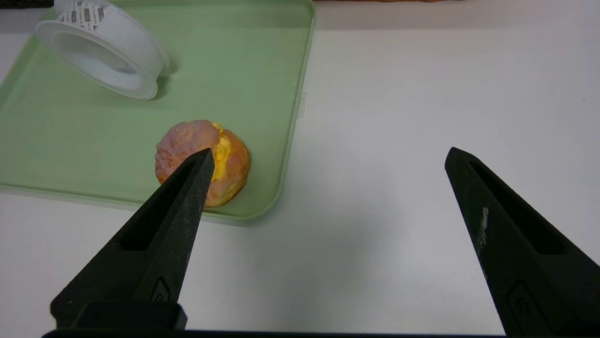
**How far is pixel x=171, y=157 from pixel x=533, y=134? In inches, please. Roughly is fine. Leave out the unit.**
12

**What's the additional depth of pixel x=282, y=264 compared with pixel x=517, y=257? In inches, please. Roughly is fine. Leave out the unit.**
7

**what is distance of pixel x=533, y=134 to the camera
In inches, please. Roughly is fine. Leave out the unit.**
10

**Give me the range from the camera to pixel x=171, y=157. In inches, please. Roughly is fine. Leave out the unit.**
9

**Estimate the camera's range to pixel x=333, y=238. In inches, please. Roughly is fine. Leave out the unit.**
10

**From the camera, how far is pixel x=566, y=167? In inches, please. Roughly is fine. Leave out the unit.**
10

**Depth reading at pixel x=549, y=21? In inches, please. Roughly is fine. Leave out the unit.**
12

